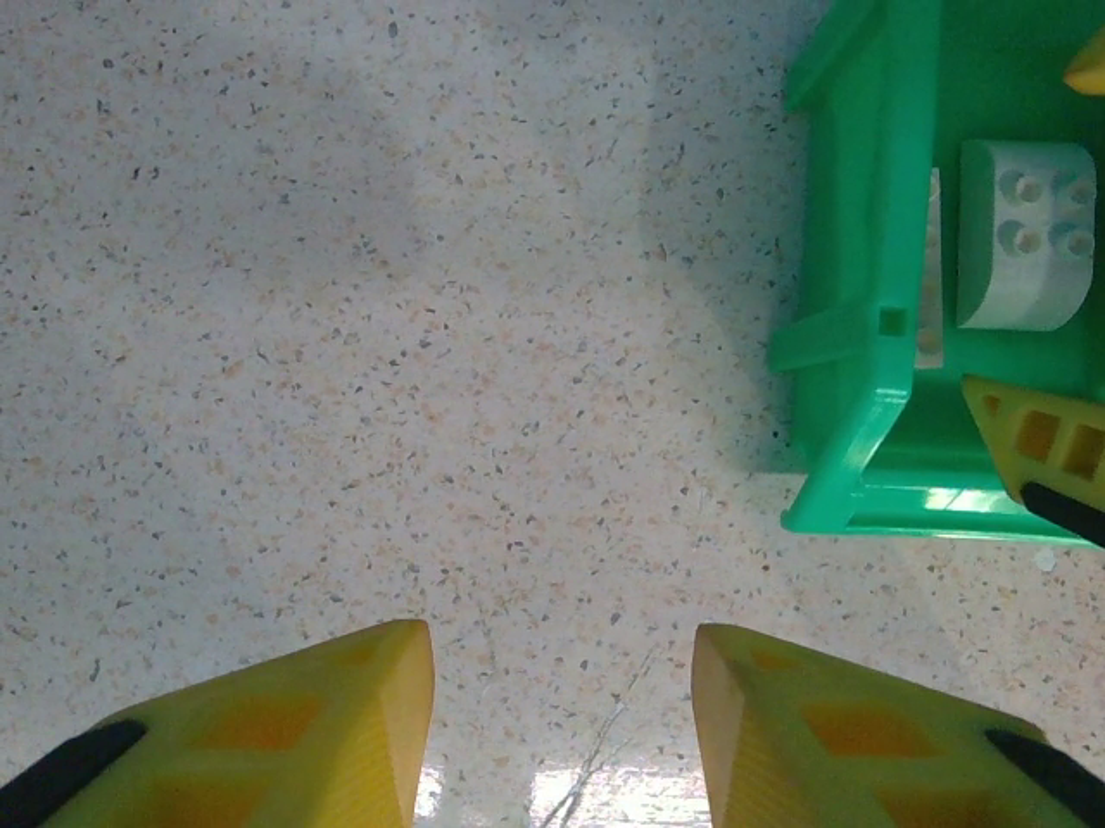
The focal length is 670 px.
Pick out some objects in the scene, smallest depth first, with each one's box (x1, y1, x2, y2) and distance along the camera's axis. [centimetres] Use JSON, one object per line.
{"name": "green plastic bin", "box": [770, 0, 1105, 542], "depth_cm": 15.4}
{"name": "white plastic block", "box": [957, 141, 1096, 331], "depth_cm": 20.8}

